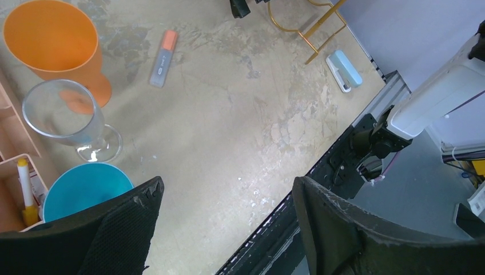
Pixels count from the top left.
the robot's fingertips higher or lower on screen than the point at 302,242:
higher
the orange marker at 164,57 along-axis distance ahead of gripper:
34.0cm
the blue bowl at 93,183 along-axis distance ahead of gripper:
7.1cm
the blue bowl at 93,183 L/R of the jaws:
left
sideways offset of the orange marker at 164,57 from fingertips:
14.5cm left
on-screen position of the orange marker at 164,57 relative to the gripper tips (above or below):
above
